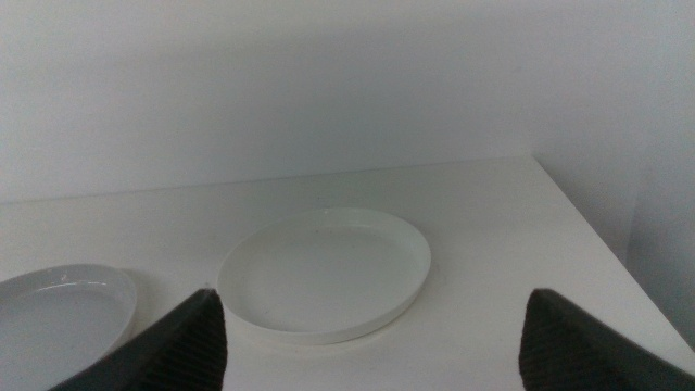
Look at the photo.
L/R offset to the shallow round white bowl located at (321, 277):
0.029 m left
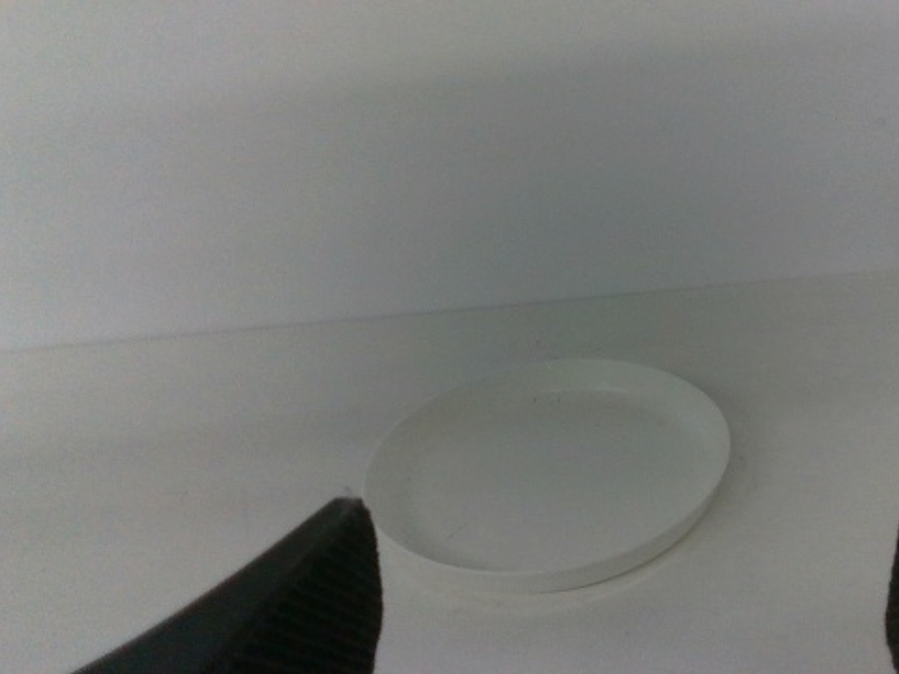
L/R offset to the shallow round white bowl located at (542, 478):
0.031 m left
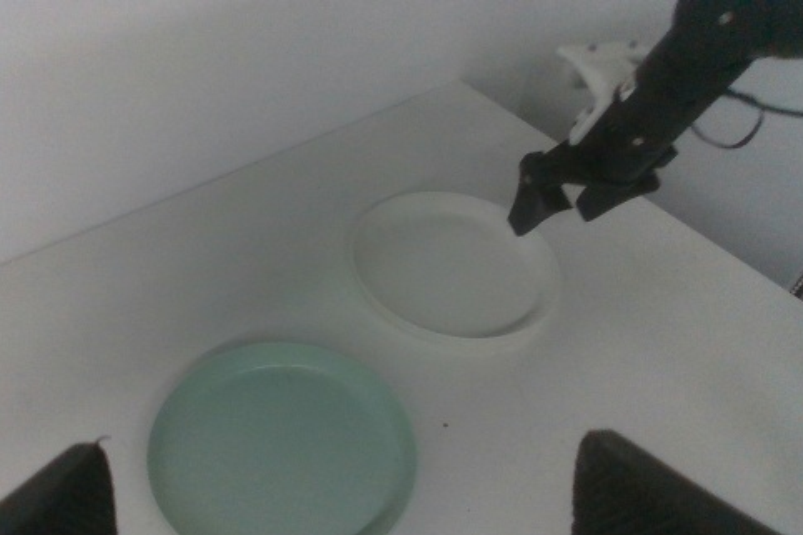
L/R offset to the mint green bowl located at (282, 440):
0.030 m left
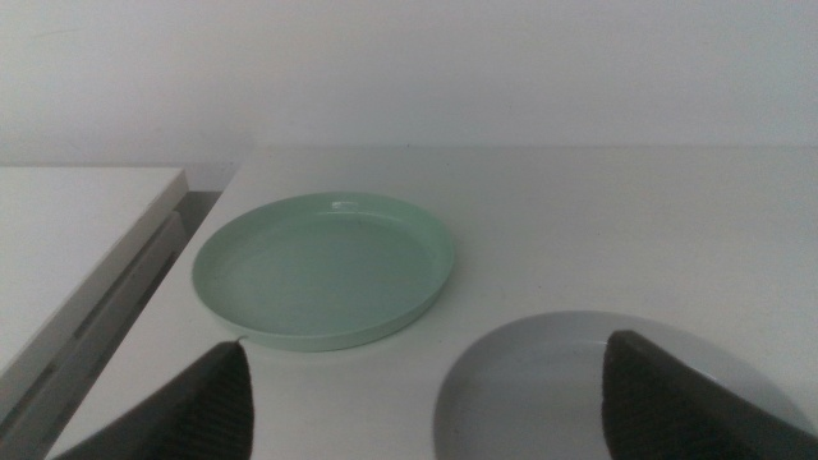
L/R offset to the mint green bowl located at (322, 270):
0.069 m left
